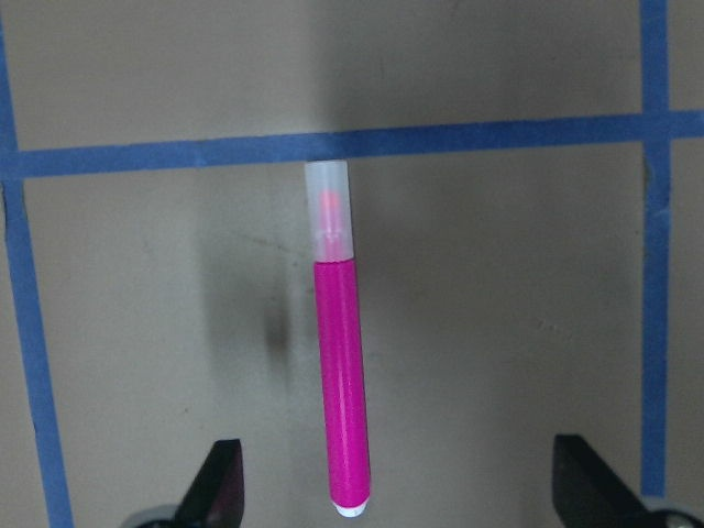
### My fingers vs the pen at (x=326, y=176): how far apart, left to right, in millimeters?
Left 21mm

### In the gripper's frame of reference, is the pen at (x=326, y=176) up or down from the jaws' axis, and how much, in millimeters?
Up 84mm

